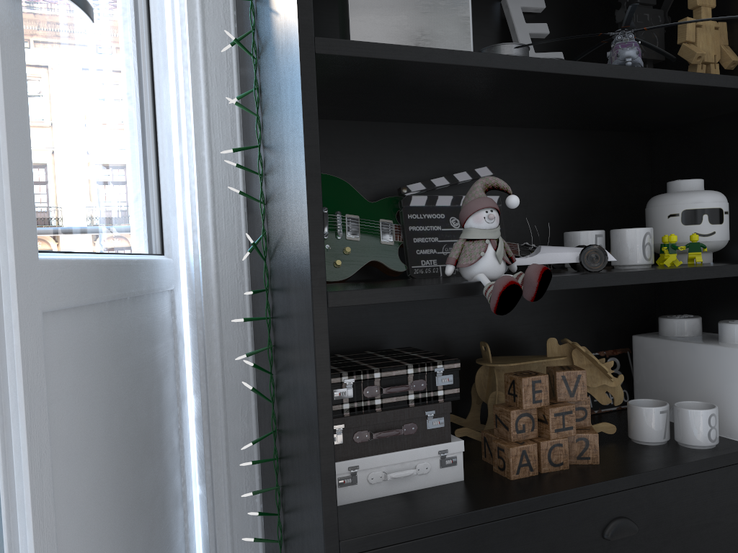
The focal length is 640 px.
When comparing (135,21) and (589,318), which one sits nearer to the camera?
(135,21)

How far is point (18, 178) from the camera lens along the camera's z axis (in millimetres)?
601

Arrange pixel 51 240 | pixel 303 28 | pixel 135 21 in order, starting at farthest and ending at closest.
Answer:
pixel 135 21 → pixel 303 28 → pixel 51 240

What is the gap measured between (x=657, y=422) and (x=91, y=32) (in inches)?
41.5

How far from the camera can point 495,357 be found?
1184 mm

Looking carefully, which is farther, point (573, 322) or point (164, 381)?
point (573, 322)

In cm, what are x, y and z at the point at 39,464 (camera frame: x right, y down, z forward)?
(-32, 18, 61)

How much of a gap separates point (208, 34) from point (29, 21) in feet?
1.38

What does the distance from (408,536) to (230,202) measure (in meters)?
0.60

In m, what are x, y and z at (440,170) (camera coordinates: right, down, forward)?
(0.13, -0.21, 1.20)

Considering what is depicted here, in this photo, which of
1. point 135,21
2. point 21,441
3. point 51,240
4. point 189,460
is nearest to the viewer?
point 21,441

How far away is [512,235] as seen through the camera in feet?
4.14

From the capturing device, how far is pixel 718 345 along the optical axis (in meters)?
1.12

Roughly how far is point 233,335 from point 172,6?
0.60m

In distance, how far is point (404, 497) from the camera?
91 centimetres

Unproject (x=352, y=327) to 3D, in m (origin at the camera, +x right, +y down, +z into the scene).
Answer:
(-0.03, 0.08, 1.13)

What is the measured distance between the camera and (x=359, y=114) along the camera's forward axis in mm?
1079

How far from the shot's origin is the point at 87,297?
75 cm

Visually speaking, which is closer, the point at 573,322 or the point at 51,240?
the point at 51,240

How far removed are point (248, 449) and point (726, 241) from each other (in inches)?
36.5

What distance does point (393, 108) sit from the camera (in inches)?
41.3

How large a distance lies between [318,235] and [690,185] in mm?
770

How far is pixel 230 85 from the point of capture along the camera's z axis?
3.52 feet
